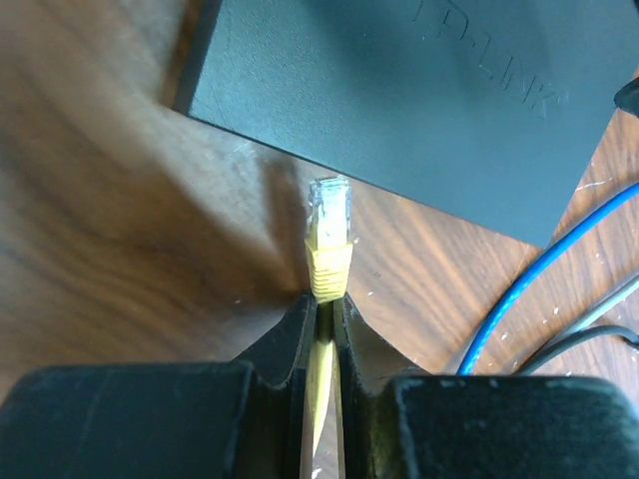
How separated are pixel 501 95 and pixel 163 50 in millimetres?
102

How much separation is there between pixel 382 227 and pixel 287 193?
45 millimetres

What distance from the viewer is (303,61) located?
9.4 cm

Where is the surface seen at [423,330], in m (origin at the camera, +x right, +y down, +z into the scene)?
(0.047, 0.042, 0.193)

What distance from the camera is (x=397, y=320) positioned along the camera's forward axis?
18.1 centimetres

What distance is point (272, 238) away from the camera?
135 millimetres

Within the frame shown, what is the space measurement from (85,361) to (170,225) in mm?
51

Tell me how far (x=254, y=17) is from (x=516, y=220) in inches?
4.73

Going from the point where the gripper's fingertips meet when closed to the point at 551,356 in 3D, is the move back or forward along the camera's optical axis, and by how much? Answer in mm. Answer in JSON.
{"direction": "forward", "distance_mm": 97}

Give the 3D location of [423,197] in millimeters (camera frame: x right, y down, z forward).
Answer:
(31, -16, 127)

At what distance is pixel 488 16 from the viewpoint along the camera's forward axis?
113mm

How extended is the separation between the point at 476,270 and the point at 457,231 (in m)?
0.030

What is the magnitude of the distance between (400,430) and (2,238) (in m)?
0.113

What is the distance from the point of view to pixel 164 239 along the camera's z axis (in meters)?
0.118

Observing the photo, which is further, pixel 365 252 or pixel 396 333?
pixel 396 333

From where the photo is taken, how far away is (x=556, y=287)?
0.789 feet

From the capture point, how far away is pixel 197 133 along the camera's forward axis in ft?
0.365

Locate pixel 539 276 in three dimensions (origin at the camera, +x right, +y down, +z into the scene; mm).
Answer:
(123, 18, 226)

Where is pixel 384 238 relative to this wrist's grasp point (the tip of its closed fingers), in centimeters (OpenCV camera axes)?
(2.5, -2.1, 1.0)

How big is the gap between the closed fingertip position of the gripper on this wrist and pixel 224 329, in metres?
0.039

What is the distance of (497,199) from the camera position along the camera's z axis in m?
0.144

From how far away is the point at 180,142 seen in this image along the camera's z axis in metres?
0.110

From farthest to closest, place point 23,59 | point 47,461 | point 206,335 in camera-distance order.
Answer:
1. point 206,335
2. point 23,59
3. point 47,461

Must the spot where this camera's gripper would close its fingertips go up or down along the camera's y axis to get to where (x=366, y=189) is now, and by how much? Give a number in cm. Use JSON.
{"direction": "up", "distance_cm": 3.9}

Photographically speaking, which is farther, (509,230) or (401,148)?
(509,230)

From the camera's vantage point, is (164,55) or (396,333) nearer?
(164,55)

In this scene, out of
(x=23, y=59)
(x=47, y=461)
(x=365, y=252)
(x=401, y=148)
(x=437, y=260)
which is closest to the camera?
(x=47, y=461)
